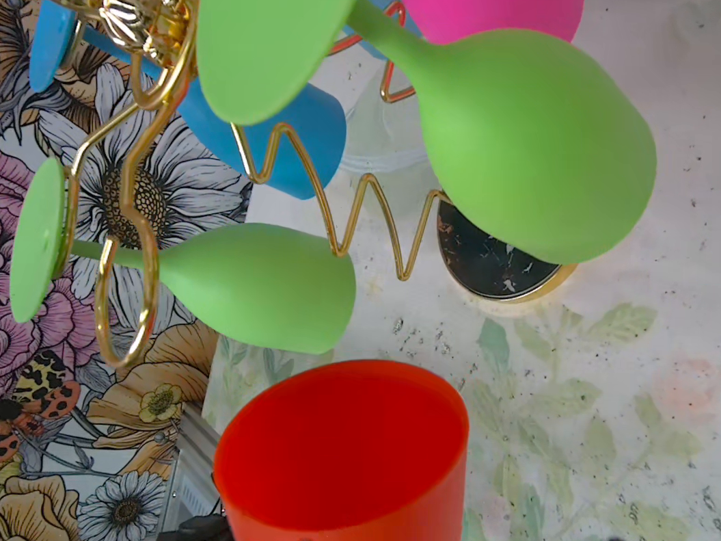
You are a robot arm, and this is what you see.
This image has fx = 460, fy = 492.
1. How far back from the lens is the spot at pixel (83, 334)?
The camera is separated from the spot at pixel (83, 334) by 0.726 m.
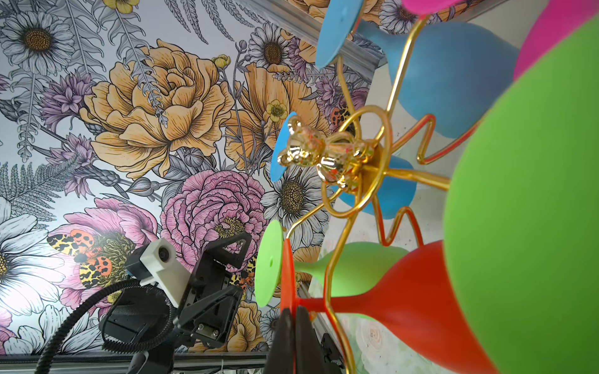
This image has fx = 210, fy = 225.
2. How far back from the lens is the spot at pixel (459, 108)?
The camera is separated from the spot at pixel (459, 108) by 0.196 m.
